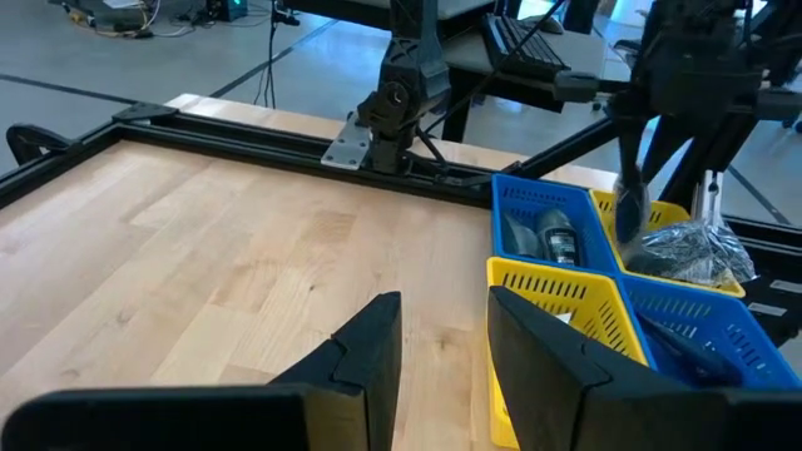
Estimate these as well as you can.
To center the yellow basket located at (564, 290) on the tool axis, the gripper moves 132 mm to the right and 118 mm down.
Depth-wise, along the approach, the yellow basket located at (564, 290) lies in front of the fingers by 225 mm.
